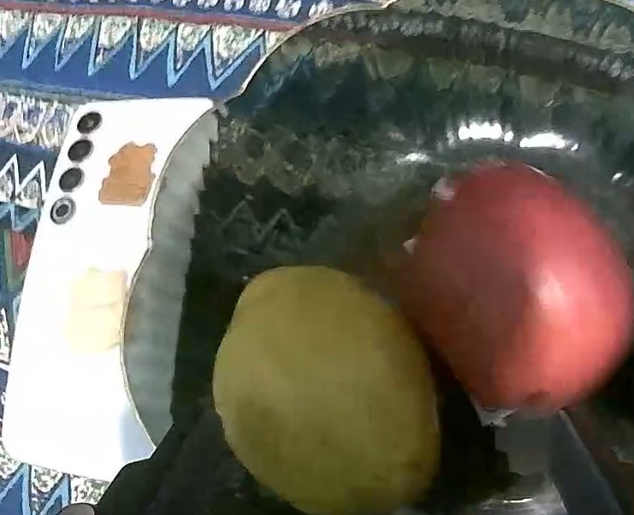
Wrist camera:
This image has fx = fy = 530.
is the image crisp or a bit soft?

A bit soft and blurry

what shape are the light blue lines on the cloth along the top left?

They form a zigzag.

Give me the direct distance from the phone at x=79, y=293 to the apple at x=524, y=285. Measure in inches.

6.4

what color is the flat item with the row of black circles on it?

It's white.

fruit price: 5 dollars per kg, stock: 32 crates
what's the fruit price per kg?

5 dollars

